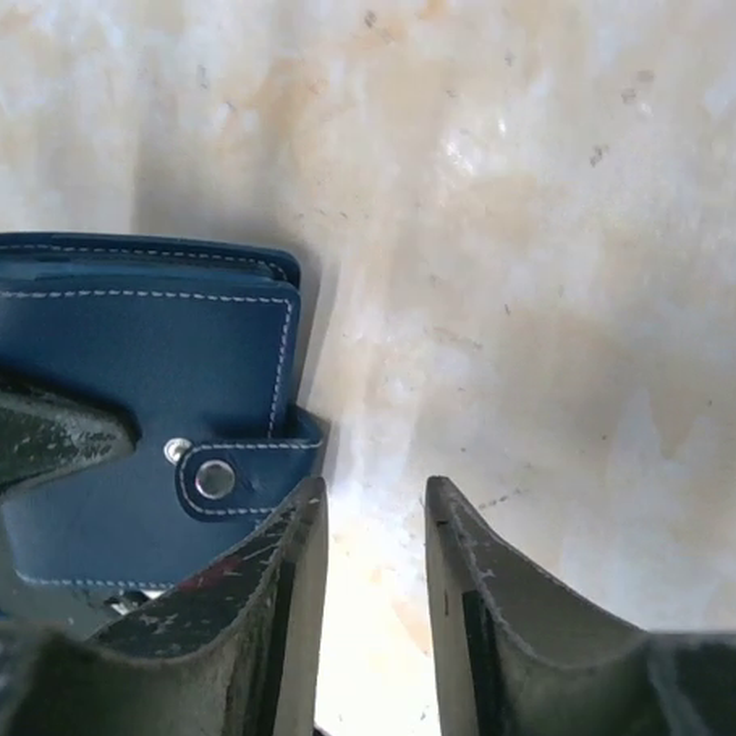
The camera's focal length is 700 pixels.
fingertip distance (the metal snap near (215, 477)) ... 2.0 in.
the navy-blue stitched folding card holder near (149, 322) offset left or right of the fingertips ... 2.0 in left.
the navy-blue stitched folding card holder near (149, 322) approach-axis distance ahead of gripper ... 1.4 in.
